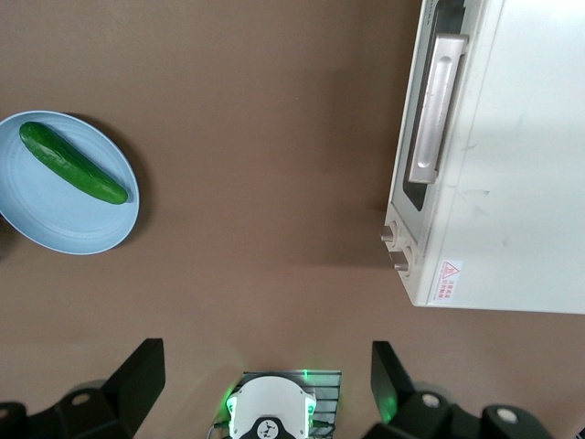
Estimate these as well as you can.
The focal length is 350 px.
Using the gripper's own axes, the move from the fingertips to the handle @ (439, 111) is 139 millimetres right, 131 millimetres up and 185 millimetres forward.
